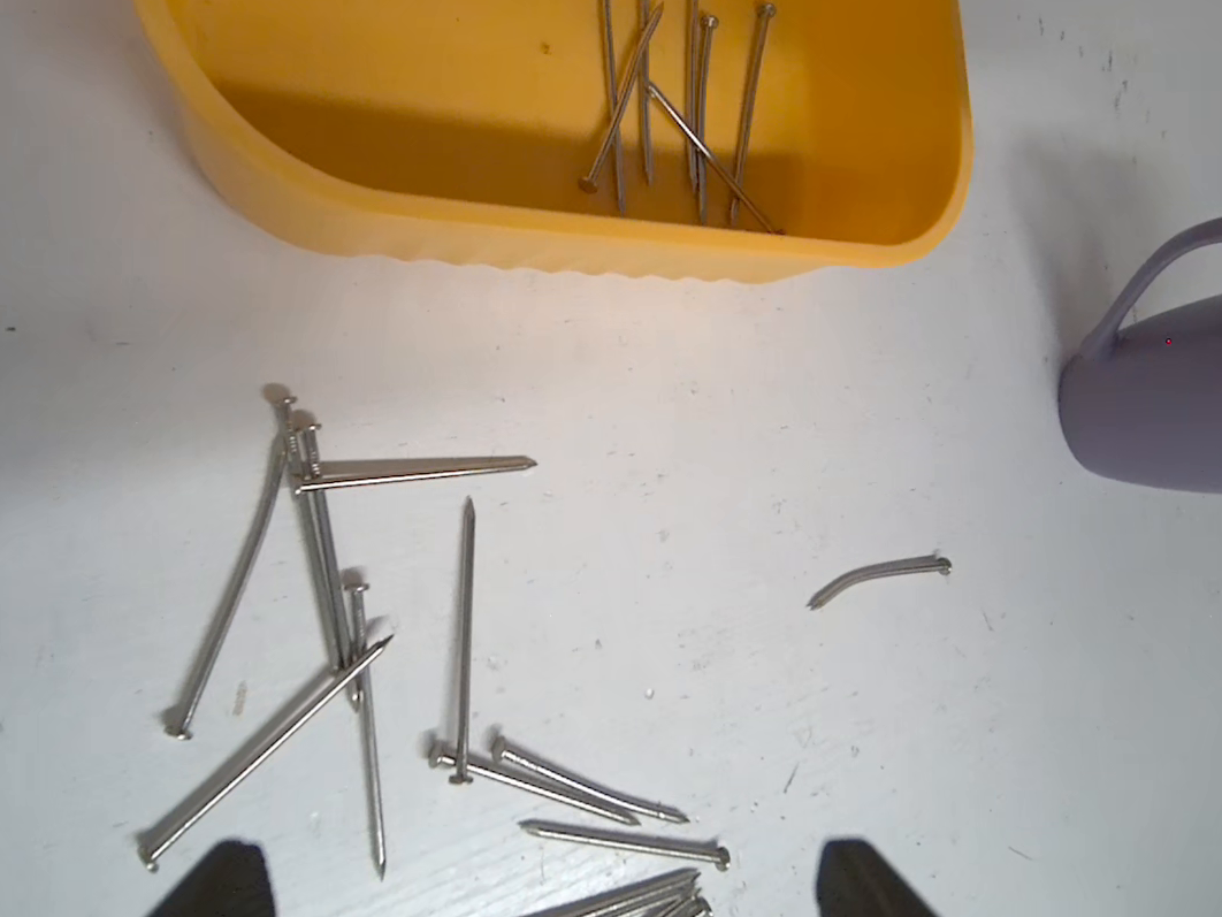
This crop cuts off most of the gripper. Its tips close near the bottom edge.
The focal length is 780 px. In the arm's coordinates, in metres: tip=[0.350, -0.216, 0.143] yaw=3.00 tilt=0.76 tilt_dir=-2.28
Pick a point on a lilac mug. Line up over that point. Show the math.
Lilac mug: pixel (1212, 399)
Where the gripper would land: (335, 706)
Error right in the image ≈ 0.318 m
Error up in the image ≈ 0.094 m
Image right, in the arm's axes = (cos(yaw), sin(yaw)) = (cos(3.00), sin(3.00)) = (-0.990, 0.141)
Image up, in the arm's axes = (-sin(yaw), cos(yaw)) = (-0.141, -0.990)
Move = error right × image right + error up × image up = 0.318 × (-0.990, 0.141) + 0.094 × (-0.141, -0.990) = (-0.328, -0.048) m
New position = tip + move = (0.350, -0.216) + (-0.328, -0.048) = (0.022, -0.264) m
Length of the move = √((-0.328)² + (-0.048)²) = 0.331 m
Lined up before the move (within 0.02 m)? 0.331 ≥ 0.02, so no
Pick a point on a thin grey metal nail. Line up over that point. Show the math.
Thin grey metal nail: pixel (161, 835)
Where the gripper would land: (335, 706)
Error right in the image ≈ -0.041 m
Error up in the image ≈ -0.025 m
Image right, in the arm's axes = (cos(yaw), sin(yaw)) = (cos(3.00), sin(3.00)) = (-0.990, 0.141)
Image up, in the arm's axes = (-sin(yaw), cos(yaw)) = (-0.141, -0.990)
Move = error right × image right + error up × image up = -0.041 × (-0.990, 0.141) + (-0.025) × (-0.141, -0.990) = (0.044, 0.019) m
New position = tip + move = (0.350, -0.216) + (0.044, 0.019) = (0.394, -0.197) m
Length of the move = √(0.044² + 0.019²) = 0.048 m
Lined up before the move (within 0.02 m)? 0.048 ≥ 0.02, so no
